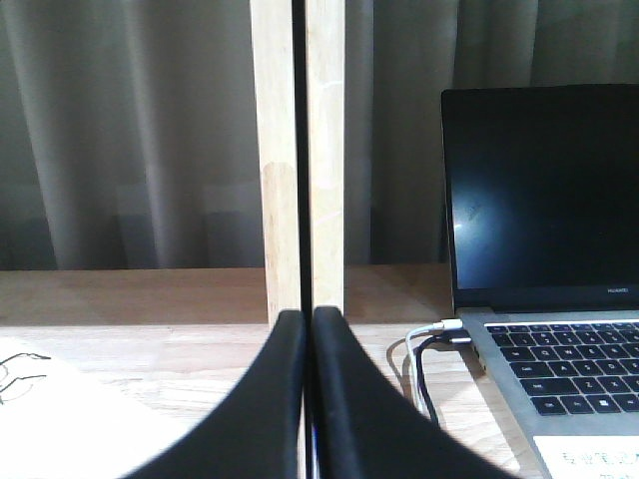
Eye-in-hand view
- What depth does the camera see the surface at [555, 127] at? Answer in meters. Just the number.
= 0.482
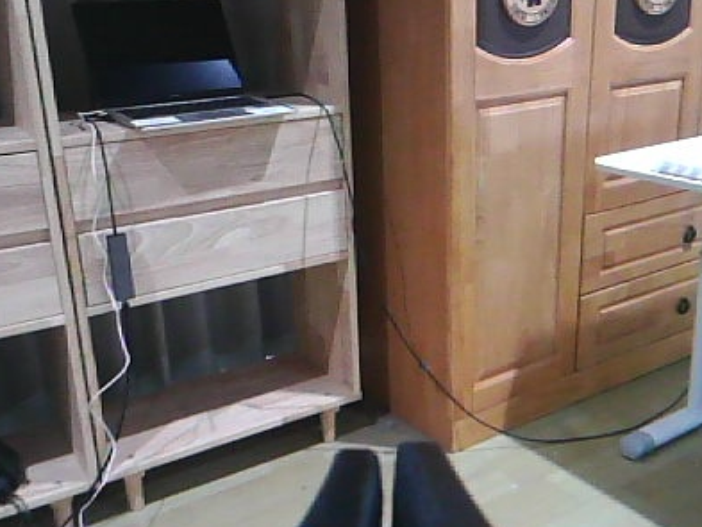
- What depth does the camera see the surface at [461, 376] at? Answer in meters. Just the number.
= 1.911
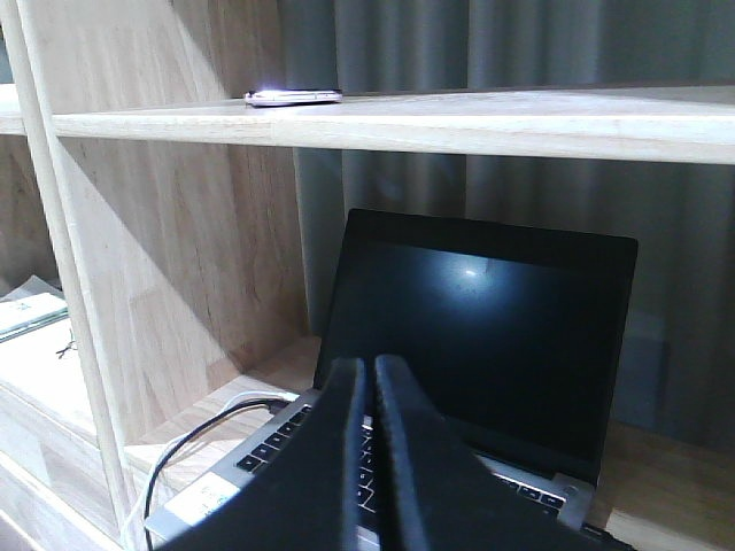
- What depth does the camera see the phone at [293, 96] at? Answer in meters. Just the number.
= 0.418
